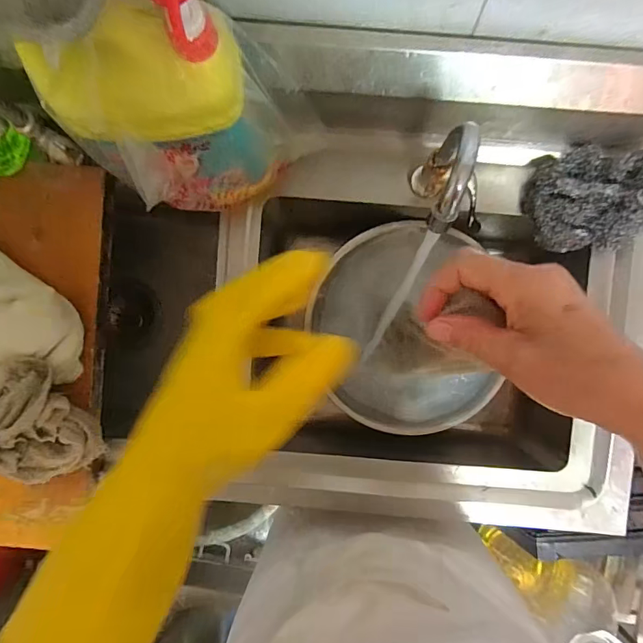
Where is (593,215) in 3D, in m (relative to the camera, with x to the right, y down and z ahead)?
(0.311, -0.119, 0.488)

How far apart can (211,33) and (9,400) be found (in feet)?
1.280

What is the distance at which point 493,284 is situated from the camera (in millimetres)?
234

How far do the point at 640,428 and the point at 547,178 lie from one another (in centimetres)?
36.7

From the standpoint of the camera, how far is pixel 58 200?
52.4 centimetres

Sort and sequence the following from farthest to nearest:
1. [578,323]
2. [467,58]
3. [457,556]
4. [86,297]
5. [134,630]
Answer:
1. [86,297]
2. [457,556]
3. [467,58]
4. [134,630]
5. [578,323]

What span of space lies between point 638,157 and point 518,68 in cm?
18.4

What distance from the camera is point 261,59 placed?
1.312 ft

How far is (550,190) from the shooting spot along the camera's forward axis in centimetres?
49.4

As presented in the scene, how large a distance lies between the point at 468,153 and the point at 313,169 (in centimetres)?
24.7

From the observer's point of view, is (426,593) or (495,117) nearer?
(426,593)

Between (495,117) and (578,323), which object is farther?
(495,117)

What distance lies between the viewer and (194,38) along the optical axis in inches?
12.14

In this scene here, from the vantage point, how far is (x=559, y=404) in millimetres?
232

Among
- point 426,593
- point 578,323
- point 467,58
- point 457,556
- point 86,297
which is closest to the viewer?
point 578,323

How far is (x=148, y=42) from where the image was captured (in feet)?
1.007

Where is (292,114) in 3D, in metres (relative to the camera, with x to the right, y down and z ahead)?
(-0.028, -0.212, 0.470)

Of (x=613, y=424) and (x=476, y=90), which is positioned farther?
(x=476, y=90)

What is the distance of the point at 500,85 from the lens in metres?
0.426

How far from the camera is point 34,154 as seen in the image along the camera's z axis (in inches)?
21.00

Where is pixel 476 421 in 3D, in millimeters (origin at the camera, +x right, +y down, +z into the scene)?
(259, 169, 691)

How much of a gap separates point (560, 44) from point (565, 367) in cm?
33.8

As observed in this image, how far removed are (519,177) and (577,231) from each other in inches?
3.72
